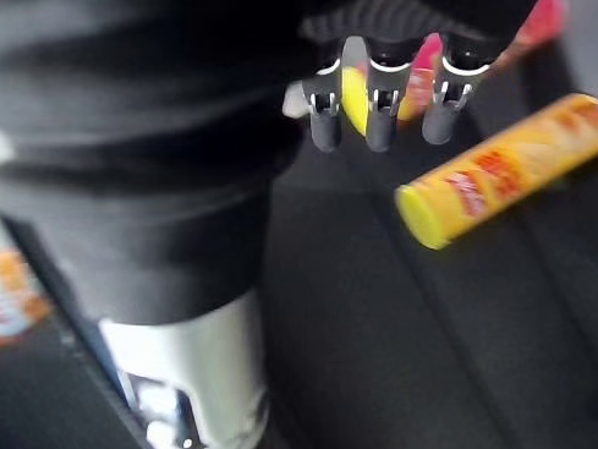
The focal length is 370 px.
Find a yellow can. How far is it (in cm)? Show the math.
Pixel: (503, 168)
Opposite edges: (491, 137), (523, 197)
Apparent size = √((523 - 491)² + (197 - 137)²) = 68 px
Actual size ≈ 5.8 cm
Distance = focal length · actual size / apparent size = 370 · 5.8 / 68 = 31.6 cm
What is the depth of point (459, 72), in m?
0.123
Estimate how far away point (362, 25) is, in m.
0.072
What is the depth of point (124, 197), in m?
0.053
